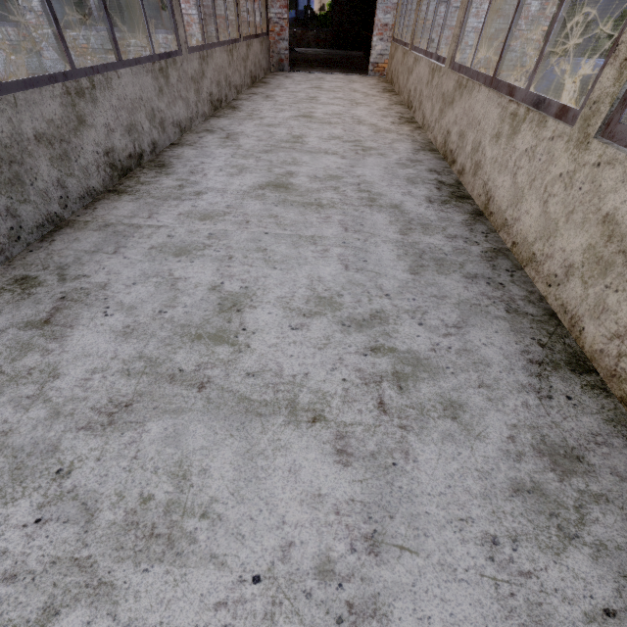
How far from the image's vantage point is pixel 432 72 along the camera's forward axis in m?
4.66

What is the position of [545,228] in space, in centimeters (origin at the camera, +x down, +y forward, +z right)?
(-54, 199, 147)

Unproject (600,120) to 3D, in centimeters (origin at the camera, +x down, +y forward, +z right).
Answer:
(-100, 164, 150)

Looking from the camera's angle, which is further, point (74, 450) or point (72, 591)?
point (74, 450)

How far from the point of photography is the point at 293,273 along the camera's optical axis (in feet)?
6.70

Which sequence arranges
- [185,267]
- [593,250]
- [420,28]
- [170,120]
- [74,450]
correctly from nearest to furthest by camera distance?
[74,450] → [593,250] → [185,267] → [170,120] → [420,28]

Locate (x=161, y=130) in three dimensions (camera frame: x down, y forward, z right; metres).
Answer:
(-2.17, 3.72, -1.81)

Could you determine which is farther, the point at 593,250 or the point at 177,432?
the point at 593,250

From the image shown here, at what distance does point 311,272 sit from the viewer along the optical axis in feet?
6.75

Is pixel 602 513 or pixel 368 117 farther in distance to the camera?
pixel 368 117

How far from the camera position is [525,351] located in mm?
1623

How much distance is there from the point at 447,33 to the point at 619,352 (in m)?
10.9

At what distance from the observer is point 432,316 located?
1.79m

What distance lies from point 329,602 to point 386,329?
1146mm

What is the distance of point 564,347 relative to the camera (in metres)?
1.65

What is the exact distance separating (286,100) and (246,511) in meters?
7.15

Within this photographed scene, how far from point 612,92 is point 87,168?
357cm

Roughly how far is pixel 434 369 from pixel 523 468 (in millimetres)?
502

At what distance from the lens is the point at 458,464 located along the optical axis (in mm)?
1192

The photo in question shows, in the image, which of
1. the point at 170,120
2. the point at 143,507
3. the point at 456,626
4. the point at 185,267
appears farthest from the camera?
the point at 170,120

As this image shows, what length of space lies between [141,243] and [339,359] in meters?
1.69

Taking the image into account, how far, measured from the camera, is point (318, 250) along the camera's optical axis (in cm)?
226

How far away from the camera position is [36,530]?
3.28 ft
